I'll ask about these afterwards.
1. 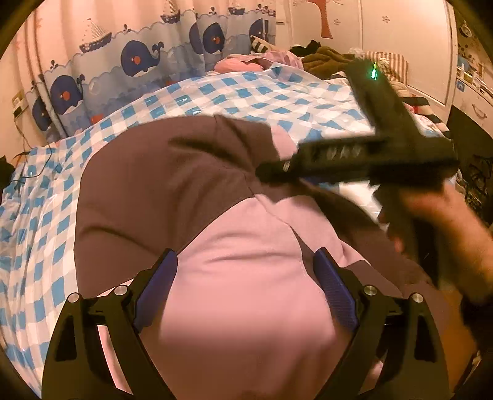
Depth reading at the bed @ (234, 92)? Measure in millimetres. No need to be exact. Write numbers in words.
six hundred eighty-nine millimetres
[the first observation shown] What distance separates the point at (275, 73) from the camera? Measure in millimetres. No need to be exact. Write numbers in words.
eight hundred one millimetres
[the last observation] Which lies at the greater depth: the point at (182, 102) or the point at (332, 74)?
the point at (332, 74)
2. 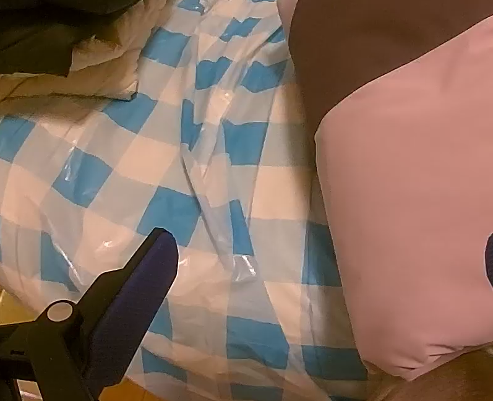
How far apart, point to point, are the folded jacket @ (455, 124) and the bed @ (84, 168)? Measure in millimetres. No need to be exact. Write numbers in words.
three hundred sixty-five millimetres
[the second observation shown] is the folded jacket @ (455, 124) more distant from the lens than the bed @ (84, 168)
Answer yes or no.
no
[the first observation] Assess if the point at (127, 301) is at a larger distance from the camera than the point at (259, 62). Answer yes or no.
no
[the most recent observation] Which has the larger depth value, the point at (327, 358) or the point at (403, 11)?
the point at (327, 358)
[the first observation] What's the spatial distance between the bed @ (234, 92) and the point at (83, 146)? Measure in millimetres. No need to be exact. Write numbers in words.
six hundred sixty-seven millimetres
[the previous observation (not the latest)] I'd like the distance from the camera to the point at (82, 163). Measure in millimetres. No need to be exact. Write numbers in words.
five hundred three millimetres
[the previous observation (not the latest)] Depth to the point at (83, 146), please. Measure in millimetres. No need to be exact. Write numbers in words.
five hundred forty-eight millimetres
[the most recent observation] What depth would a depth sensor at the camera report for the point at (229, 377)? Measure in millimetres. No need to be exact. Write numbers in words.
three hundred seventy millimetres
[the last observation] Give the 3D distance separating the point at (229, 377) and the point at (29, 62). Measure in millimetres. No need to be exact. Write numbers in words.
three hundred sixty-six millimetres
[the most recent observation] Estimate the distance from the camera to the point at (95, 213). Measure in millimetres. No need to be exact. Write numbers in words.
three hundred seventy-nine millimetres
